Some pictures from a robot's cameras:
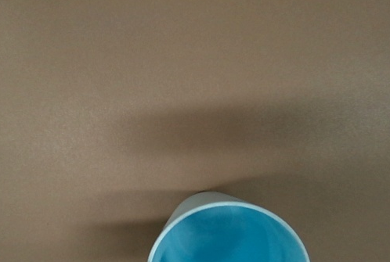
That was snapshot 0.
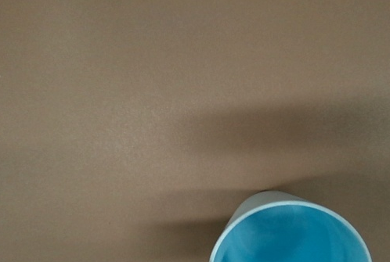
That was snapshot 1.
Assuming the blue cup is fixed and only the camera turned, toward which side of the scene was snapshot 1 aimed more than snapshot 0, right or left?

left

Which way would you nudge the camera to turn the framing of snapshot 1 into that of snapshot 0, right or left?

right

